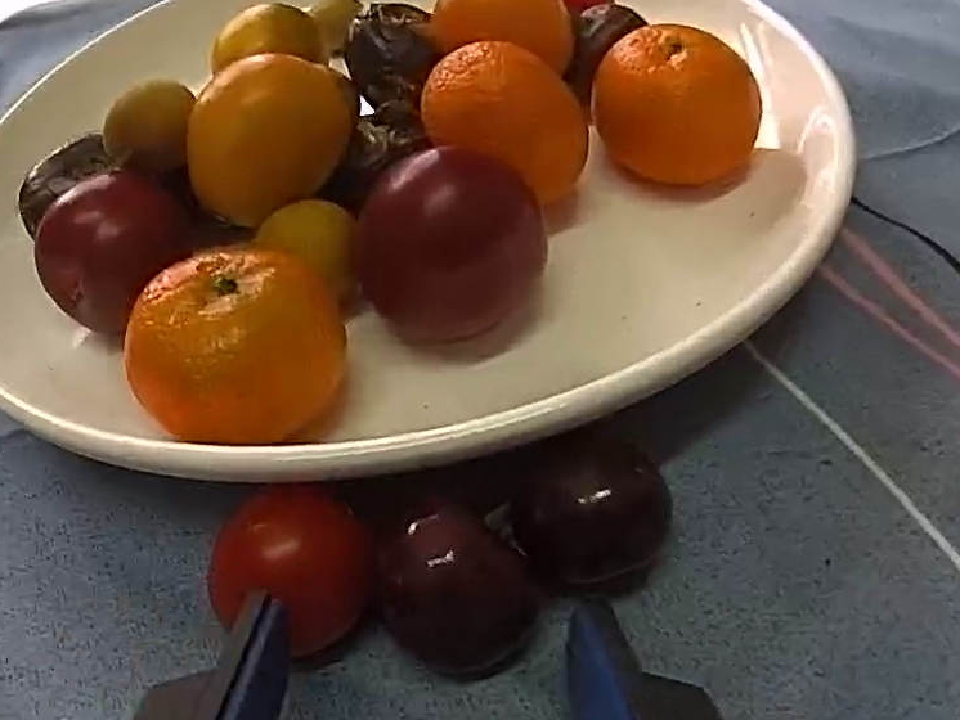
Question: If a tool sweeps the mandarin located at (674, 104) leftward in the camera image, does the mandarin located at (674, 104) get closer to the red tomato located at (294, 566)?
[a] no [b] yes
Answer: b

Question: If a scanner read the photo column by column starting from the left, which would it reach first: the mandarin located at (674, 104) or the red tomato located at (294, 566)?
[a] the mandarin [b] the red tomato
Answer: b

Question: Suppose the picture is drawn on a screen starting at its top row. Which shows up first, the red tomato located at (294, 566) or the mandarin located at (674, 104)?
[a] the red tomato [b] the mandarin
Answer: b

